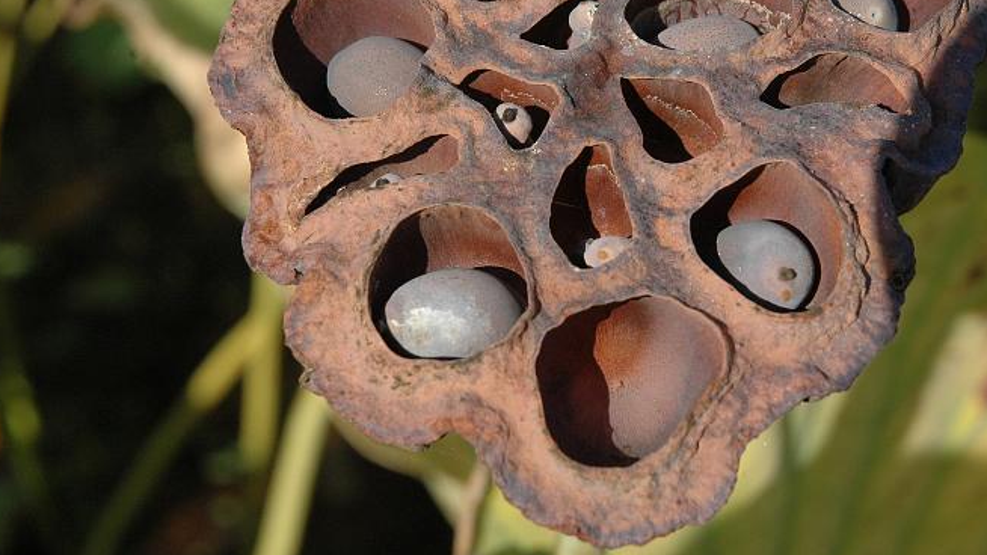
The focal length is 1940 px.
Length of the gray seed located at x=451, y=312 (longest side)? Approx. 1.5 centimetres
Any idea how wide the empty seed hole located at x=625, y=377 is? Approx. 2.2 centimetres
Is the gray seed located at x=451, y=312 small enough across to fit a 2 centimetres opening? Yes
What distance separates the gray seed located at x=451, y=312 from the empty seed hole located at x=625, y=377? Approx. 2.2 centimetres
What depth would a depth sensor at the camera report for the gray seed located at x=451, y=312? Approx. 20.7 centimetres
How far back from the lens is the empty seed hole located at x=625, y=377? Approx. 21.6 centimetres
